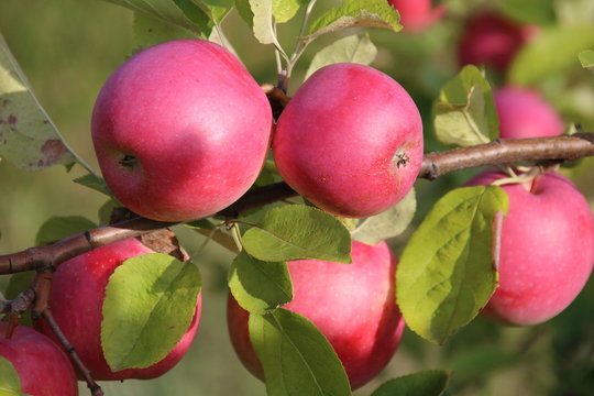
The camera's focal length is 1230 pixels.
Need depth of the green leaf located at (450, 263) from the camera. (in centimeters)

52.9 centimeters

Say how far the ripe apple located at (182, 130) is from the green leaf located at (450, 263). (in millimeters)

142 millimeters

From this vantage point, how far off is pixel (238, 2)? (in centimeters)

50.2 centimeters

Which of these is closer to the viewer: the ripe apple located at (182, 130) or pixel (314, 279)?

the ripe apple located at (182, 130)

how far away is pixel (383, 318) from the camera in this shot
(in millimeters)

566 millimeters

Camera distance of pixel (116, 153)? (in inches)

18.3 inches

